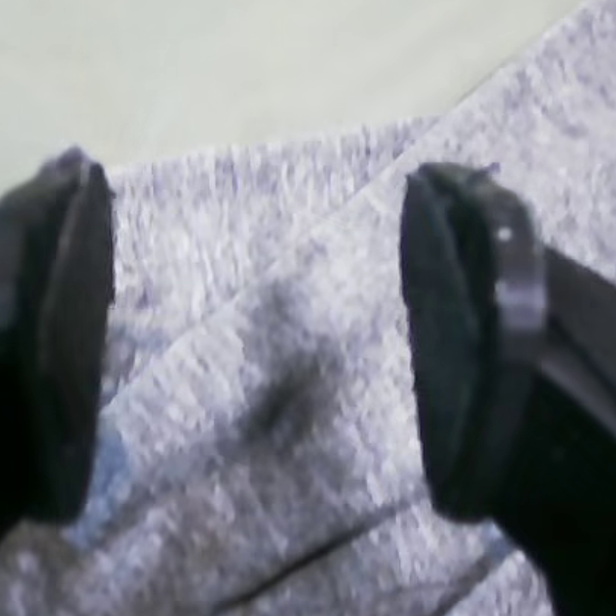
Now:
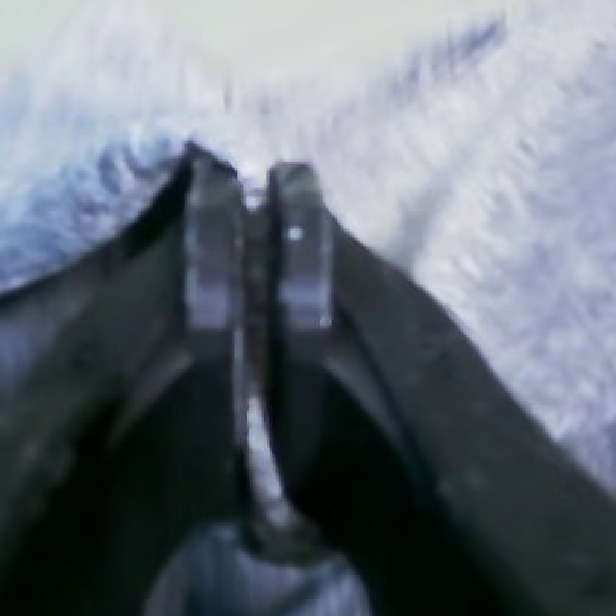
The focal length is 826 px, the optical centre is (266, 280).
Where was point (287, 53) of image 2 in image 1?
[408, 94]
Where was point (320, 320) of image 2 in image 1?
moved
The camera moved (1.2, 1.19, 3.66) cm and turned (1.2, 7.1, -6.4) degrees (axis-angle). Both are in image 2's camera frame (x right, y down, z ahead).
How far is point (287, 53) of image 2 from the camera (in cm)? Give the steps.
Same point in image 1: (408, 94)
Lens distortion: small
Corrected for the turn = (408, 94) rotated by (-1.2, -7.1, 6.4) degrees = (323, 126)
Parallax in y = 126 − 53 = 73 px
Pixels from centre = 126 − 280 = -154 px
Depth = (focal length × move down − pixels from centre × move ahead) / parallax = (826 × 1.19 − (-154) × 3.66) / 73 = (982.94 − (-563.64)) / 73 = 1546.58 / 73 = 21.2 cm
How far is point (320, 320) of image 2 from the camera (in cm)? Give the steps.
Same point in image 1: it moved, so can't triangulate
Depth ≈ 8.8 cm
